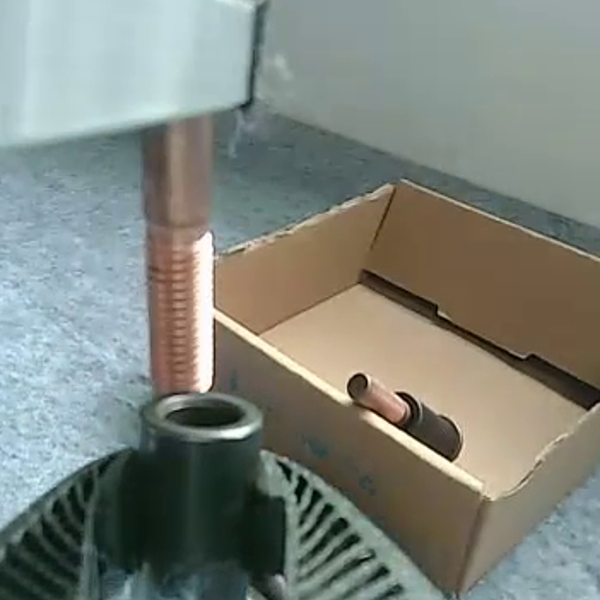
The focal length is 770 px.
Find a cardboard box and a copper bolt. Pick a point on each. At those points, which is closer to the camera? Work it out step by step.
Cardboard box: pixel (534, 341), depth ≈ 34.3 cm
Copper bolt: pixel (366, 390), depth ≈ 24.2 cm
Compare the depths: 24.2 < 34.3
Closer: copper bolt
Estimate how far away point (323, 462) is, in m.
0.270
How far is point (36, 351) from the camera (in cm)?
35.6
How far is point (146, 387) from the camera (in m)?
0.336
